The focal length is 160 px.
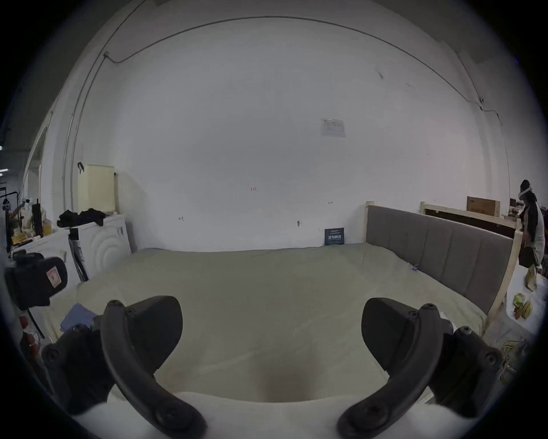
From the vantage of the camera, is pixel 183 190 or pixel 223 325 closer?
pixel 223 325

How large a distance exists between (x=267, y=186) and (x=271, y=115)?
589 millimetres

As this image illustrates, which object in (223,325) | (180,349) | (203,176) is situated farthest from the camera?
(203,176)

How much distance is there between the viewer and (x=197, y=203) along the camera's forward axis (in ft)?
3.995

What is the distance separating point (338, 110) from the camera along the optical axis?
1.141 m

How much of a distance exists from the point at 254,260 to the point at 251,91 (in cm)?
135.1

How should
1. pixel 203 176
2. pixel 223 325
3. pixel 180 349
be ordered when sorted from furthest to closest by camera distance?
pixel 203 176
pixel 223 325
pixel 180 349

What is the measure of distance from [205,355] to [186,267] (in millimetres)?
658

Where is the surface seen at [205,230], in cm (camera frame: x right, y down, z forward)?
(-56.1, 8.4, 125.0)

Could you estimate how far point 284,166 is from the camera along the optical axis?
1207 millimetres

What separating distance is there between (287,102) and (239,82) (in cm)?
47.6

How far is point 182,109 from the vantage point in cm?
107.4

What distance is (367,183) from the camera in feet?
4.113

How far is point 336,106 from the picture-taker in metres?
1.133

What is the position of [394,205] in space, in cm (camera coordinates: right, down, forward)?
(117.6, -14.3, 130.0)

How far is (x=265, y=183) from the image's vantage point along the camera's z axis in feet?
4.003

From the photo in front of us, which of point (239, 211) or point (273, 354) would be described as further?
point (239, 211)

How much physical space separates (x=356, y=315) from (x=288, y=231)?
0.871m

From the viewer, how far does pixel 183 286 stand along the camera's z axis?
26.74 inches

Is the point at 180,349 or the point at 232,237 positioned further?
the point at 232,237

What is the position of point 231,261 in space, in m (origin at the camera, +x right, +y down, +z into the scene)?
(-0.273, 0.267, 1.003)

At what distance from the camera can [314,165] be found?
1.215 metres

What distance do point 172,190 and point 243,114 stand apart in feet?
2.825
